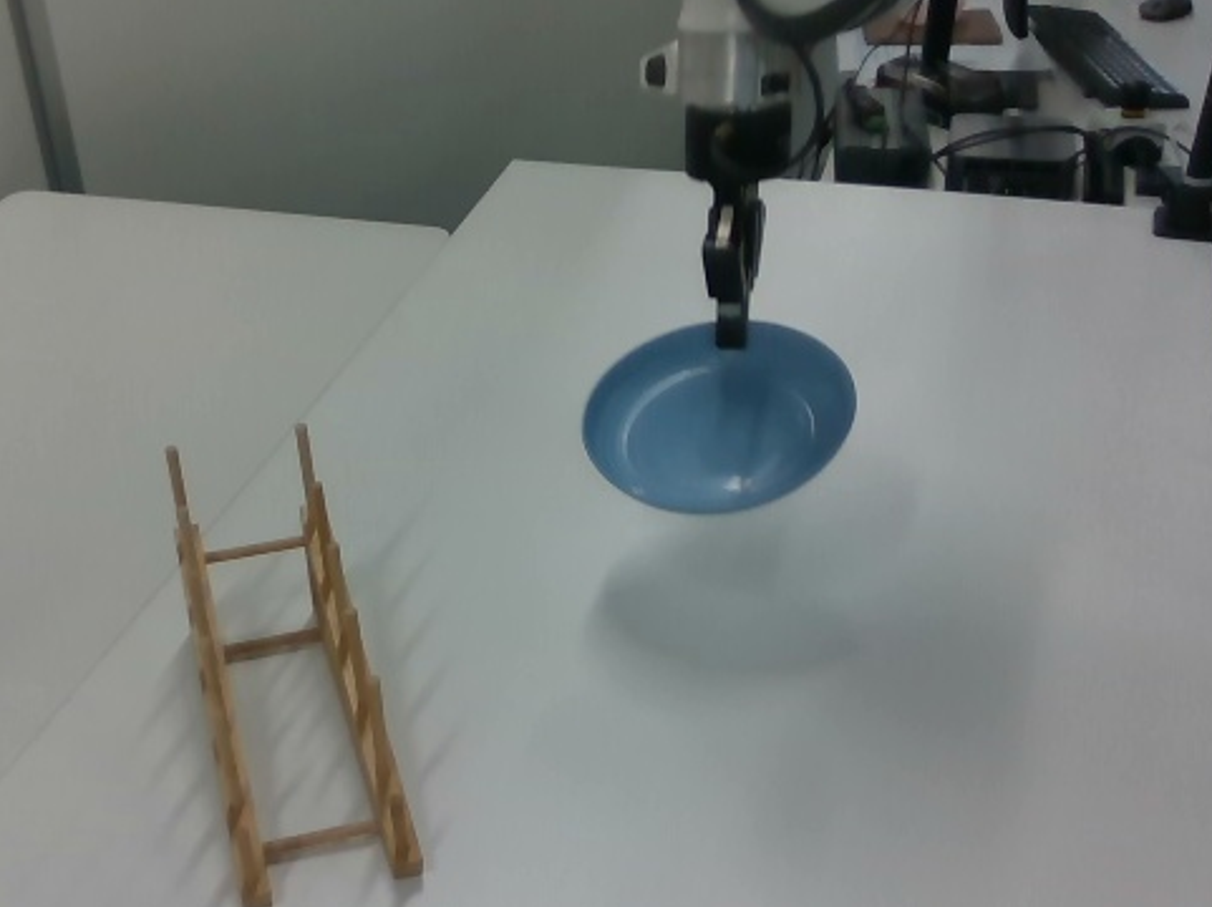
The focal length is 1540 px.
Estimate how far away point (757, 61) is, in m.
1.06
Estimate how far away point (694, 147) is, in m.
1.11
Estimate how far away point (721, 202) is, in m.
1.11
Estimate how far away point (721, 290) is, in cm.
114.6
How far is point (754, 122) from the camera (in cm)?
108.4
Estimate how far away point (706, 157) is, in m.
1.11
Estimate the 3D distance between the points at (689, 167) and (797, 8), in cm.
19.8
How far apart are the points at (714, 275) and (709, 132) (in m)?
0.10
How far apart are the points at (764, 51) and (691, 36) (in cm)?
5.3
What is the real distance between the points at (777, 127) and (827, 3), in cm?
16.4
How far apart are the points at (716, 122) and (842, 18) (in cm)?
16.1
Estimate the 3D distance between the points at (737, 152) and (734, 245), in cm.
6.6
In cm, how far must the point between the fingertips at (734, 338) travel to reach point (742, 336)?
1.3
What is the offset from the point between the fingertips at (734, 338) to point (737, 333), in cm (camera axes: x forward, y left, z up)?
-1.9, 0.2, 0.1
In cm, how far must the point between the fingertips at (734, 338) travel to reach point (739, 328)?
2.0
